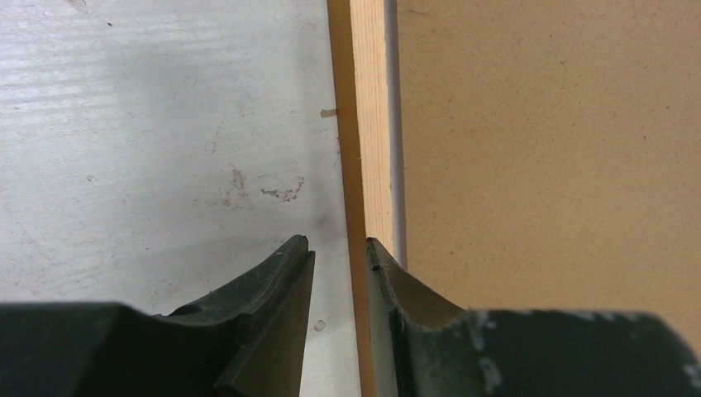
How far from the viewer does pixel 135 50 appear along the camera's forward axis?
0.12m

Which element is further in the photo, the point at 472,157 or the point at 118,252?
the point at 472,157

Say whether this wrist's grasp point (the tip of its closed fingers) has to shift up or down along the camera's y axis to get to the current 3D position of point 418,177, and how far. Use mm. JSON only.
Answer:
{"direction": "up", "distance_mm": 30}

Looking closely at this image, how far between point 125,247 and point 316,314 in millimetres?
95

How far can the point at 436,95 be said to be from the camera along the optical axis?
0.17 m

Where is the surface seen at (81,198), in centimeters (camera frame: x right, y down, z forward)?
(-9.5, -0.2, 12.6)

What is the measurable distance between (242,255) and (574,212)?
198 millimetres

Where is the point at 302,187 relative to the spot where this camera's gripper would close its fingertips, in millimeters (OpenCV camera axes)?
(-16, -24, 14)

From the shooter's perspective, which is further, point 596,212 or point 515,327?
point 596,212

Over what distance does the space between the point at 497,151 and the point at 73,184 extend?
19.1 centimetres

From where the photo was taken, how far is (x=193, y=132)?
0.14 m

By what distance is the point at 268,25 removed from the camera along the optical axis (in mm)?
138

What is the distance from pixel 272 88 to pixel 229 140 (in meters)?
0.03

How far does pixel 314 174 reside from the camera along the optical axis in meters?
0.16

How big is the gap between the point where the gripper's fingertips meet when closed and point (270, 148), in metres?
0.05

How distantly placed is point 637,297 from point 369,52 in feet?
0.89

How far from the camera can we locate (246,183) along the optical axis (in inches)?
5.98

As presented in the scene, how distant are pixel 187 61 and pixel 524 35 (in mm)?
161

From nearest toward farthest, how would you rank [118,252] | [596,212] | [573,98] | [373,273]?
[373,273]
[118,252]
[573,98]
[596,212]

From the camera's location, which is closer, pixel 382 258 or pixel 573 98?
pixel 382 258

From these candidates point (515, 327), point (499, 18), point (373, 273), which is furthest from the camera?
point (499, 18)

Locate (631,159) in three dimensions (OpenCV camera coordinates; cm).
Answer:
(18.0, -2.8, 22.4)

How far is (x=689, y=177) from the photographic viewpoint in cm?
24.4

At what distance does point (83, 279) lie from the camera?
0.13 meters

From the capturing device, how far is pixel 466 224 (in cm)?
19.6

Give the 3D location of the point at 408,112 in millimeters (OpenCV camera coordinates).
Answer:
(28, -43, 169)

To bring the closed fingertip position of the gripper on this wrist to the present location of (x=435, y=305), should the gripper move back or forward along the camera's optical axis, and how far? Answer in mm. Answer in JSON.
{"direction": "back", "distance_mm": 72}
